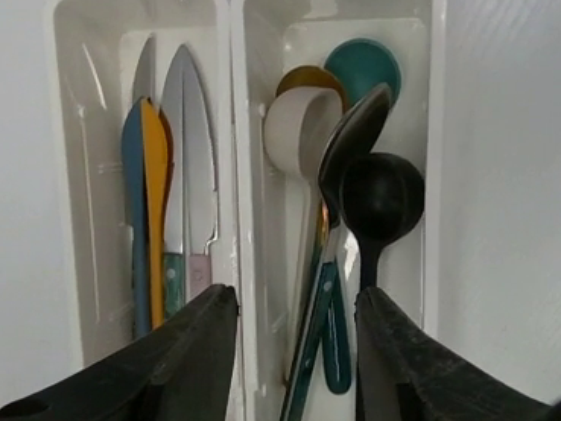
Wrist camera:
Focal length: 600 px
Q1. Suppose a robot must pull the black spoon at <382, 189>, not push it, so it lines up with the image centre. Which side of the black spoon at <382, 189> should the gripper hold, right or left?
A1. left

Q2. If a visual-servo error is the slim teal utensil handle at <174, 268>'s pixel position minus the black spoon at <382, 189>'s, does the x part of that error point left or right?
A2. left

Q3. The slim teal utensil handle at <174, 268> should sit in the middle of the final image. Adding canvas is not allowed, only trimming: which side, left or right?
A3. right

